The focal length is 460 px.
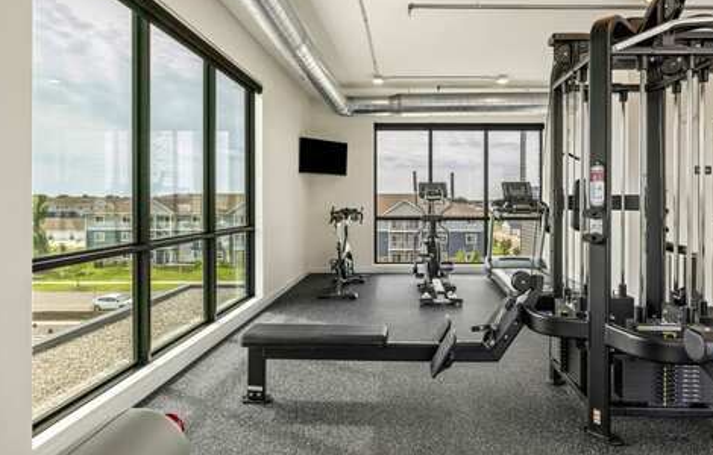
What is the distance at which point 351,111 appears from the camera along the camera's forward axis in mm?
6980

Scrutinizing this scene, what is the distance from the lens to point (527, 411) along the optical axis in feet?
8.89

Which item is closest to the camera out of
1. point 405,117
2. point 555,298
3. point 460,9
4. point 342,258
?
point 555,298

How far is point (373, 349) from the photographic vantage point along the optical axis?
2.82m

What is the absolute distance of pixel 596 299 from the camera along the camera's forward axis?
237 centimetres

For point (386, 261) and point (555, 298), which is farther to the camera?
point (386, 261)

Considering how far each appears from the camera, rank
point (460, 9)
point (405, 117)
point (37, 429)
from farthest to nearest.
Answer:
1. point (405, 117)
2. point (460, 9)
3. point (37, 429)

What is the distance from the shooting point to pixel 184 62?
3880 millimetres

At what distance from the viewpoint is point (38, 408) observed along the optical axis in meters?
2.60

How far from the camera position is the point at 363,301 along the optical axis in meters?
5.83

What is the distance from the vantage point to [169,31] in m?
3.36

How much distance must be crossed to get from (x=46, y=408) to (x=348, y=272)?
436 centimetres

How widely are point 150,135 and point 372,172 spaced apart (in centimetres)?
475

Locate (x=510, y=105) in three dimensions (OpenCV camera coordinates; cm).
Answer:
(226, -179, 640)

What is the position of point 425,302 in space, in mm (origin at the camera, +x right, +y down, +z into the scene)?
(861, 902, 5563)

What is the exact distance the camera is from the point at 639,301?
2.65 meters

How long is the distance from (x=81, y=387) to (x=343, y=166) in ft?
17.0

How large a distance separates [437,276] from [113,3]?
15.4ft

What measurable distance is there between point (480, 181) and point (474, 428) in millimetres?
5688

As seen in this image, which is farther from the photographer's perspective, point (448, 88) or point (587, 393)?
point (448, 88)

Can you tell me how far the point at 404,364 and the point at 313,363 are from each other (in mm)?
694

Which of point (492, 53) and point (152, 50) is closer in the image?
point (152, 50)

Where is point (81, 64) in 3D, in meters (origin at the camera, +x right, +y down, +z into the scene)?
(-1.56, -0.94, 2.76)
